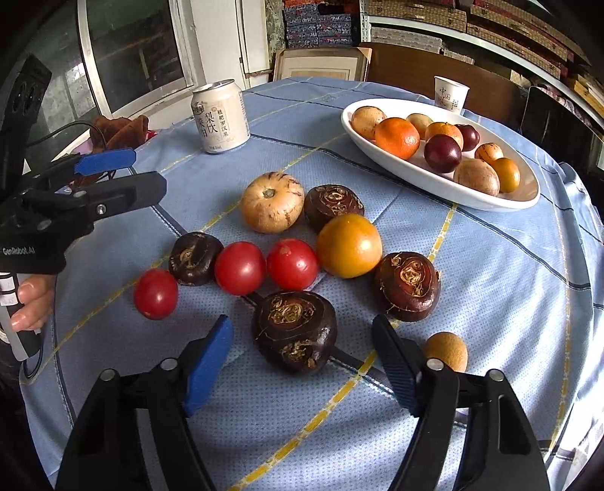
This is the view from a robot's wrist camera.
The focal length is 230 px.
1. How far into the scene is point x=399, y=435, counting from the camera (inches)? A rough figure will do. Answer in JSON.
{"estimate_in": 3}
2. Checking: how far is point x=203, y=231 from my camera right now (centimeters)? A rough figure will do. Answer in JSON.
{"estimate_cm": 18}
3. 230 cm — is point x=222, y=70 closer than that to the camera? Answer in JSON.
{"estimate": true}
